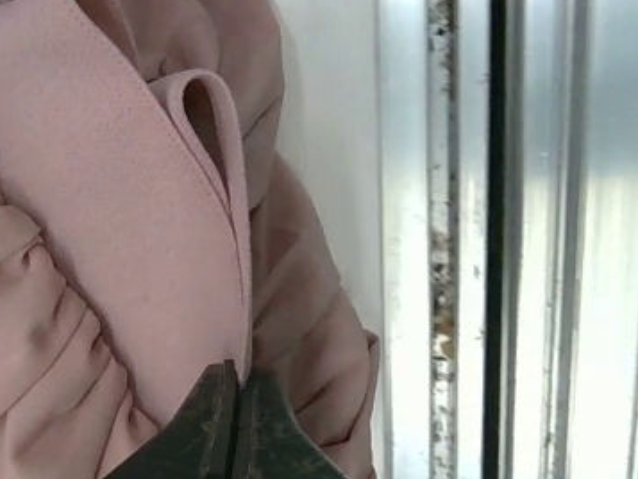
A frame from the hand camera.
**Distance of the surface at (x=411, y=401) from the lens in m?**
0.240 metres

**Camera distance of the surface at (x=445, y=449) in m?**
0.242 metres

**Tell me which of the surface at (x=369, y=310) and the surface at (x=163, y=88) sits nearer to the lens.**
The surface at (x=163, y=88)

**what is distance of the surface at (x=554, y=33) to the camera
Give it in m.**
0.214 metres

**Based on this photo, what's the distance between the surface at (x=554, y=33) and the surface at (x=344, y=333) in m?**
0.107 metres

